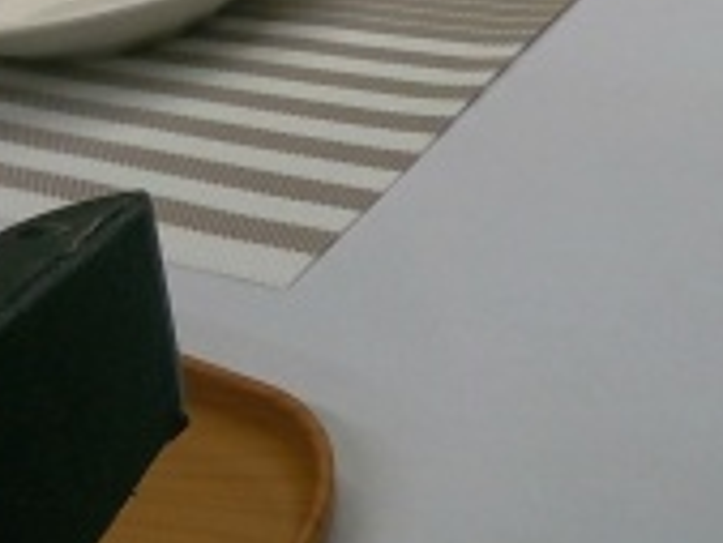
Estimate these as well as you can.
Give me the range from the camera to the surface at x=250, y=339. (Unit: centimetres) 24.6
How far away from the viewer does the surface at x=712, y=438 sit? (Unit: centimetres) 18.6
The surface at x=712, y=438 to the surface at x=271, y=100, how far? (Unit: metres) 0.220
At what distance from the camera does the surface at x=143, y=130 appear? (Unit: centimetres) 35.3
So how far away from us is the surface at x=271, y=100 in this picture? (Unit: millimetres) 353
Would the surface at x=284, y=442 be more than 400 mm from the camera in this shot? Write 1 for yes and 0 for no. 0
